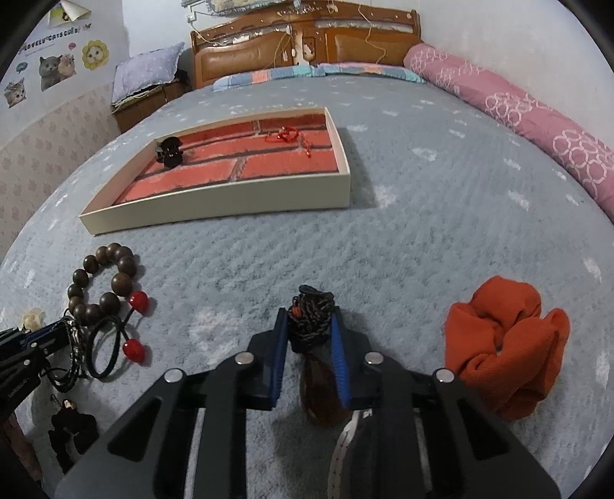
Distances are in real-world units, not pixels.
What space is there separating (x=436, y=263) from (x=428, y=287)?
0.02m

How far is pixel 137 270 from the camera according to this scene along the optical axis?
16.9 centimetres

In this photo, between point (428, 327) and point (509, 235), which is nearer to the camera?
point (428, 327)

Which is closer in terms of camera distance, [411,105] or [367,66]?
[411,105]

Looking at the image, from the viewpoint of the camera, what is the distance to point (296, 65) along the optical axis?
1.31 m

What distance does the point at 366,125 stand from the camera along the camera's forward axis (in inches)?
14.33

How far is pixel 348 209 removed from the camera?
0.20 m

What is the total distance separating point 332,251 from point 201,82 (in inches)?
76.82

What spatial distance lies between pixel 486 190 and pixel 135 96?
2.11m

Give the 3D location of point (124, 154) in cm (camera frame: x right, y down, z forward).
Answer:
(-49.5, -26.1, 45.3)

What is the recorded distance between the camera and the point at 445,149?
28.6 cm

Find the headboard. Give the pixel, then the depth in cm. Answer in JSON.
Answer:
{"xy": [307, 50], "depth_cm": 122.8}

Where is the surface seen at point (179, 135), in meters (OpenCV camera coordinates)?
(-0.236, -0.214, 0.352)

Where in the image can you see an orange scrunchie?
(507, 341)

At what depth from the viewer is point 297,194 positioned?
191 mm

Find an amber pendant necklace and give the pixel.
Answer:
(318, 399)

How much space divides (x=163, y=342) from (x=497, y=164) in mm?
455

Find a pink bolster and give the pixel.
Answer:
(518, 114)

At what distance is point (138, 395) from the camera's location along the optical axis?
0.321 feet

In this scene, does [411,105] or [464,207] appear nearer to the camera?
[464,207]

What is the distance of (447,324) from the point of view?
0.12 m
